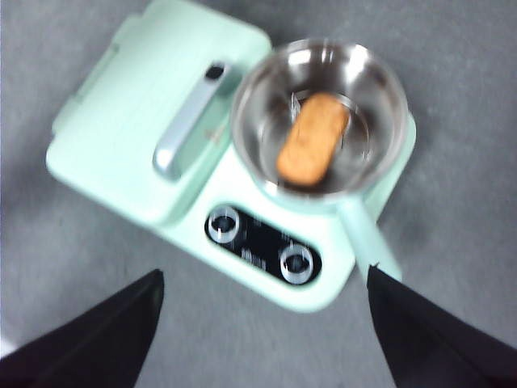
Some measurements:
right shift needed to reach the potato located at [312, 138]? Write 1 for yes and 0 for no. 1
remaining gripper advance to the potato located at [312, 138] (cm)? approximately 21.1cm
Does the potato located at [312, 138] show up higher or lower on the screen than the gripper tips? higher
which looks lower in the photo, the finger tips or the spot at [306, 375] the spot at [306, 375]
